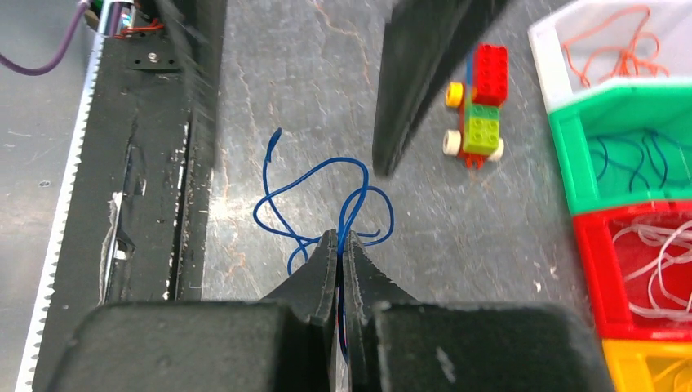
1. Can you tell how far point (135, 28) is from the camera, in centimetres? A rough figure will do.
about 44 cm
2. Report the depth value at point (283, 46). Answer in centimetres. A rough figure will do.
about 45 cm
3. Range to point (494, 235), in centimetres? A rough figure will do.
about 39 cm
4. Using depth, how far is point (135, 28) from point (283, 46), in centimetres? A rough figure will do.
about 18 cm
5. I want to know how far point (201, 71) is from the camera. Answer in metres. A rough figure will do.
about 0.11 m
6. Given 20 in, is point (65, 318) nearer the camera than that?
yep
